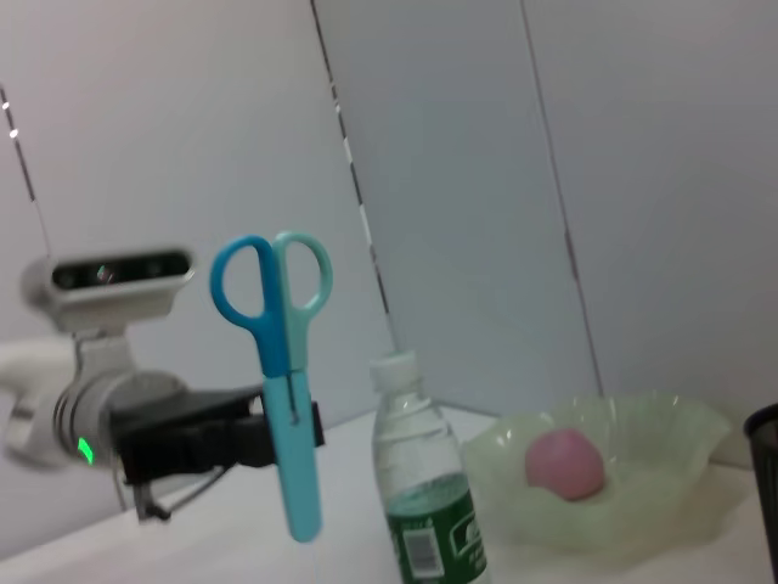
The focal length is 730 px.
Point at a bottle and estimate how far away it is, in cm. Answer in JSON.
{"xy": [419, 473], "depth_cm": 46.8}
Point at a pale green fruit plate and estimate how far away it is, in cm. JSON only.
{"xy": [654, 441], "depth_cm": 63.4}
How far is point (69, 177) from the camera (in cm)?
87.1
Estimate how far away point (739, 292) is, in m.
0.563
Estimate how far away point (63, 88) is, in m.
0.868
